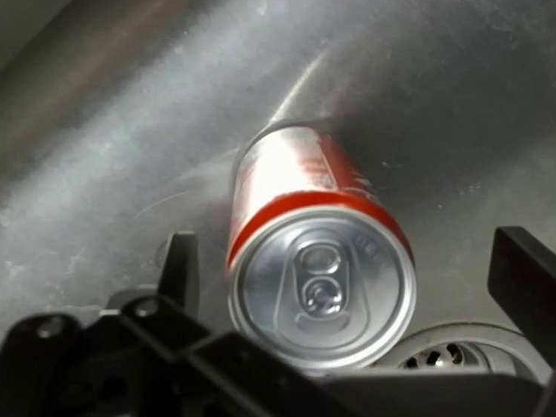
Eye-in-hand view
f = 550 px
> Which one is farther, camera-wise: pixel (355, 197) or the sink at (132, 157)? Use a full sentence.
Between pixel (355, 197) and the sink at (132, 157), the greater distance from the camera belongs to the sink at (132, 157).
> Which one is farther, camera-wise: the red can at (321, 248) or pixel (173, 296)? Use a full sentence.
Between the red can at (321, 248) and pixel (173, 296), the greater distance from the camera belongs to the red can at (321, 248).
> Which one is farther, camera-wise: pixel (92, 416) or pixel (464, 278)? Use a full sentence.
Between pixel (92, 416) and pixel (464, 278), the greater distance from the camera belongs to pixel (464, 278).
